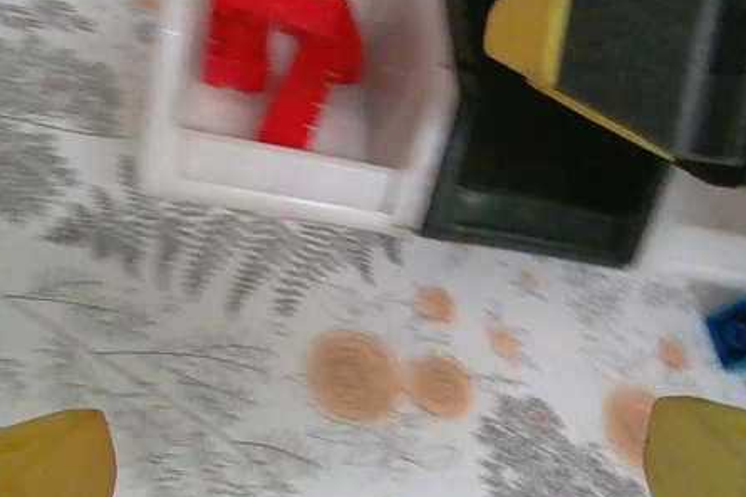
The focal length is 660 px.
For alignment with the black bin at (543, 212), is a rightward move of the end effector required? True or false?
true
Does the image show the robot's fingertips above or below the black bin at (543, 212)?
below
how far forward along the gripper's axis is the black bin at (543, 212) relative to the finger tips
8.1 inches
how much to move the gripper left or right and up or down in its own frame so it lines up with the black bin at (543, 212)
right 3.2 inches, down 2.7 inches
